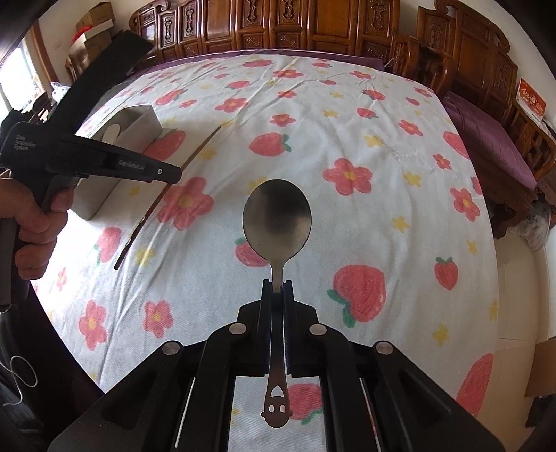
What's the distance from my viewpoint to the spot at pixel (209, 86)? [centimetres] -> ~37.7 cm.
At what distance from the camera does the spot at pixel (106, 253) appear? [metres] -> ~0.194 m.
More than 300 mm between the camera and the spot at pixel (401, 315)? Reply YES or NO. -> NO.
